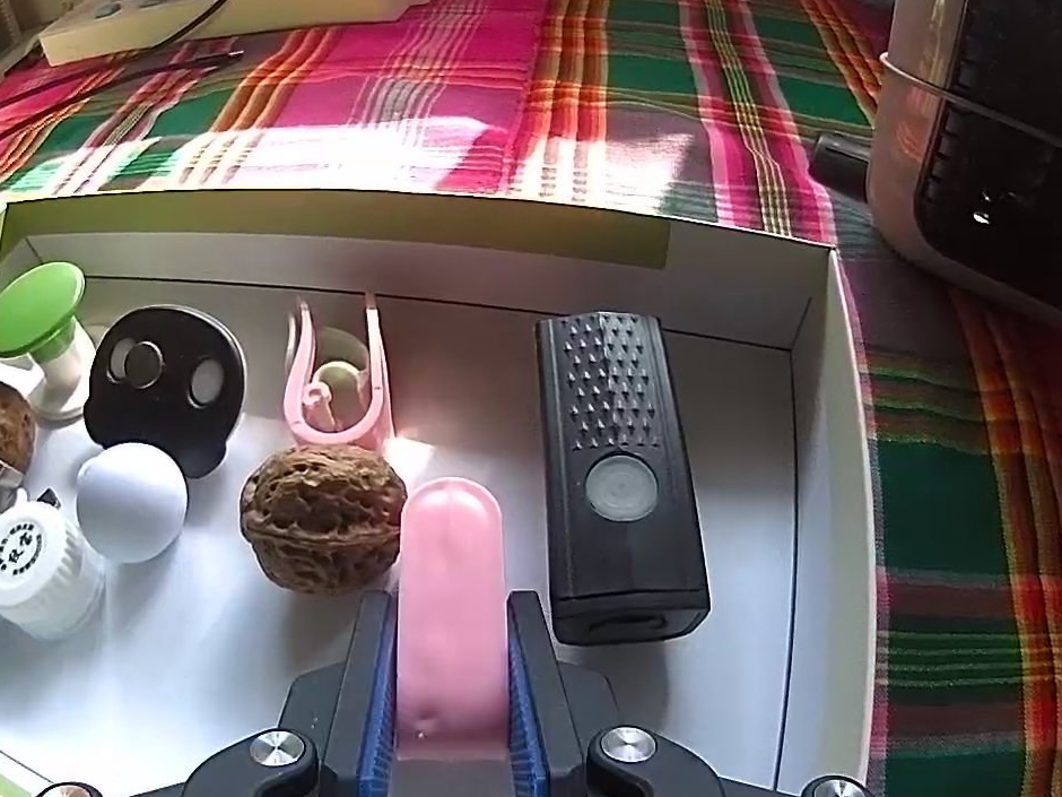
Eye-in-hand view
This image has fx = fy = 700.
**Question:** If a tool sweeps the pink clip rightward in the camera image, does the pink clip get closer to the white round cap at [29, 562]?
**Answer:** no

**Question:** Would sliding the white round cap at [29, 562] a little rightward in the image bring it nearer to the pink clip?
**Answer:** yes

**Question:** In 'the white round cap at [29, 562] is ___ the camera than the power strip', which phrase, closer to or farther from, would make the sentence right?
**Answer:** closer to

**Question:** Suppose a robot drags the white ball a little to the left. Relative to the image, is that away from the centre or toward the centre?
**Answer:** away from the centre

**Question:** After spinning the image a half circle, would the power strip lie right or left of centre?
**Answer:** right

